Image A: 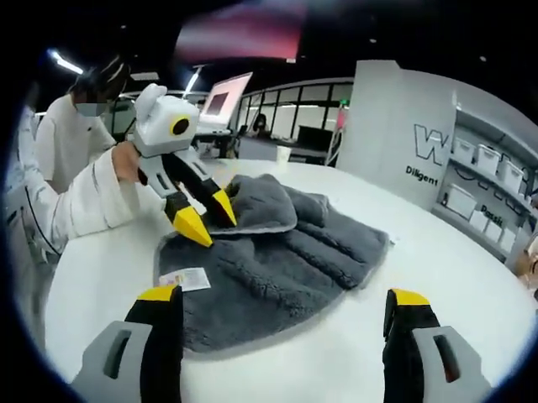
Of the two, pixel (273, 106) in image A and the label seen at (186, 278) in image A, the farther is pixel (273, 106) in image A.
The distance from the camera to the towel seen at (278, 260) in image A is 210 millimetres.
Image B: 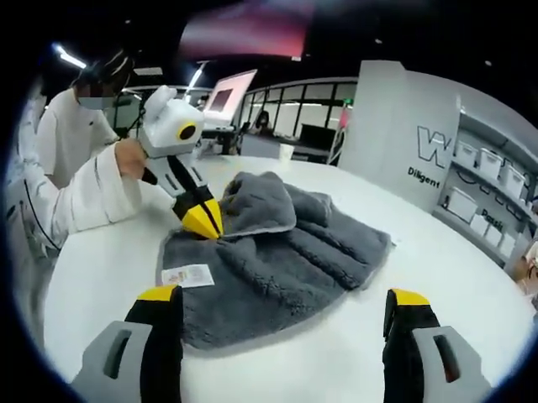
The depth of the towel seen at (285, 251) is 222 millimetres.
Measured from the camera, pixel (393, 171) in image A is 2185 millimetres away.
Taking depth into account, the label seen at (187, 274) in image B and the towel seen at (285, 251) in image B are 122 millimetres apart.
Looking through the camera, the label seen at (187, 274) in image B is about 155 millimetres away.
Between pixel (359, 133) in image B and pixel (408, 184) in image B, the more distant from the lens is pixel (359, 133) in image B.
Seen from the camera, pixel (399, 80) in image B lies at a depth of 1710 millimetres.
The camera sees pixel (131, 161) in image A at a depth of 170 millimetres.
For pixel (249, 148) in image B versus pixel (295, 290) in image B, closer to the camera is pixel (295, 290) in image B.
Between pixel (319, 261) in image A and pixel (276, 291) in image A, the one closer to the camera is pixel (276, 291) in image A.
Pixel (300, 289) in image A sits 161 millimetres from the camera.
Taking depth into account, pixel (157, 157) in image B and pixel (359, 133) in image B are 2911 millimetres apart.
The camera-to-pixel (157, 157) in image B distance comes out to 175 millimetres.
